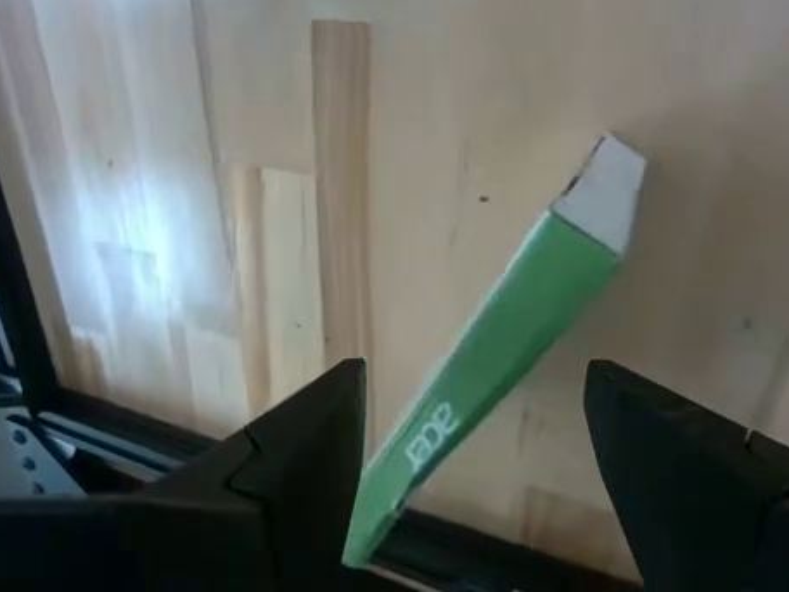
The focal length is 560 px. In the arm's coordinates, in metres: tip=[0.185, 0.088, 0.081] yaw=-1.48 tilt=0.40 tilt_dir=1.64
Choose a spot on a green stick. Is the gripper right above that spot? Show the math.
Green stick: at (492, 350)
Spot straight below the gripper: (482, 376)
Error right in the picture ~ 0.002 m
Error up in the picture ~ 0.007 m
Picture right, in the arm's axes = (cos(yaw), sin(yaw)) = (cos(-1.48), sin(-1.48)) = (0.091, -0.996)
Picture up, in the arm's axes = (-sin(yaw), cos(yaw)) = (0.996, 0.091)
Move = error right * picture right + error up * picture up = 0.002 * (0.091, -0.996) + 0.007 * (0.996, 0.091) = (0.007, -0.001) m
Goal = tip + move = (0.185, 0.088) + (0.007, -0.001) = (0.192, 0.087) m
Length of the move = sqrt(0.007**2 + (-0.001)**2) = 0.007 m
Lined up (within 0.02 m)? 0.007 < 0.02, so yes
